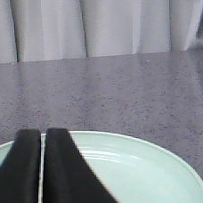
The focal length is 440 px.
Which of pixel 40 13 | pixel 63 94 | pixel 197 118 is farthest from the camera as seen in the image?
pixel 40 13

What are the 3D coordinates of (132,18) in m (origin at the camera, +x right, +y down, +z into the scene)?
(0.059, -0.153, 0.823)

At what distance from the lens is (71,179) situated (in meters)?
0.092

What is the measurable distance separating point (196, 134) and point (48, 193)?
428 millimetres

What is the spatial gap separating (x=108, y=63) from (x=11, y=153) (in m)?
0.689

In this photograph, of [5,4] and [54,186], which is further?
[5,4]

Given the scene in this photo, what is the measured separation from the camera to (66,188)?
3.49 inches

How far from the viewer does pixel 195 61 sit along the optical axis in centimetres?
78.1

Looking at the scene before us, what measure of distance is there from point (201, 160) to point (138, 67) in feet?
1.060

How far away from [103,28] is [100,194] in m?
0.756

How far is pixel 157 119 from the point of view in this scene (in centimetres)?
54.9

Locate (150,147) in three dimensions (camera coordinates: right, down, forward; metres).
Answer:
(0.044, 0.040, 0.414)

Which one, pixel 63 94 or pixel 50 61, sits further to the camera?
pixel 50 61

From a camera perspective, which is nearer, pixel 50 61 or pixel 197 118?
pixel 197 118

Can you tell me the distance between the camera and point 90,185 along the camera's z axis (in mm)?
91

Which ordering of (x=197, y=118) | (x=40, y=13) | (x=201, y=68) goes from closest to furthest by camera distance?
(x=197, y=118) → (x=201, y=68) → (x=40, y=13)

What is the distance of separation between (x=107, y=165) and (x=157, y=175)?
0.050m

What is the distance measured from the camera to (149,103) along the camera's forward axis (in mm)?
596

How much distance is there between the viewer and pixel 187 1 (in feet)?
2.689

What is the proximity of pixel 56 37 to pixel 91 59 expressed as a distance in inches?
3.01

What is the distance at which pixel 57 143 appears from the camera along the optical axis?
10.7 centimetres

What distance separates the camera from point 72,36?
81.6cm

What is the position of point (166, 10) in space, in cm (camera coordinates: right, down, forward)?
(11.8, -16.7, 81.7)
